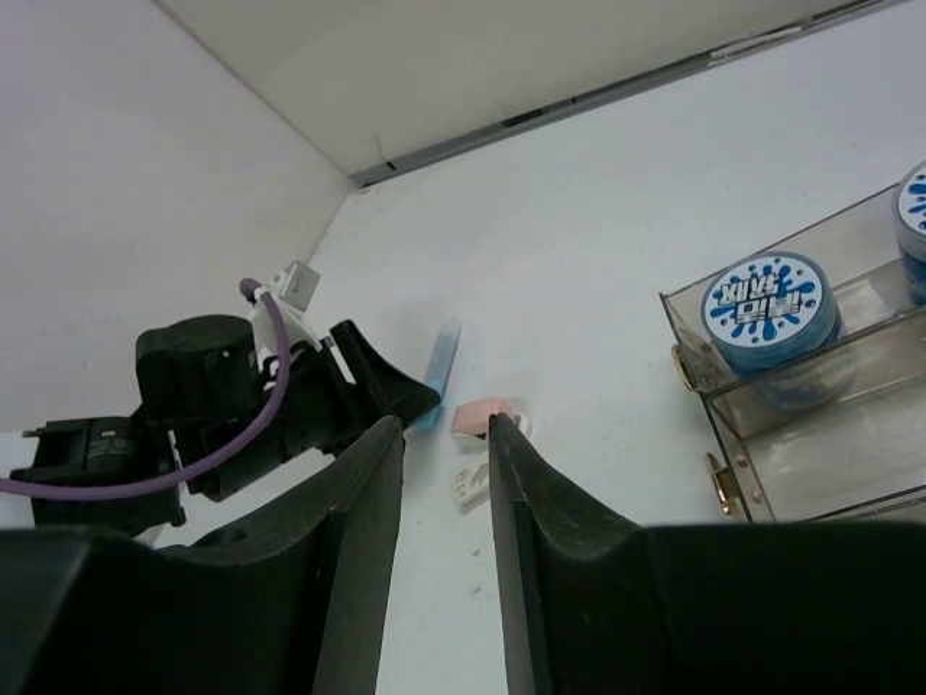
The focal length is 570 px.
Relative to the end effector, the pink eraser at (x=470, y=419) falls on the right.
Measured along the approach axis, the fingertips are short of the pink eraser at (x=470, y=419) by 0.166m.
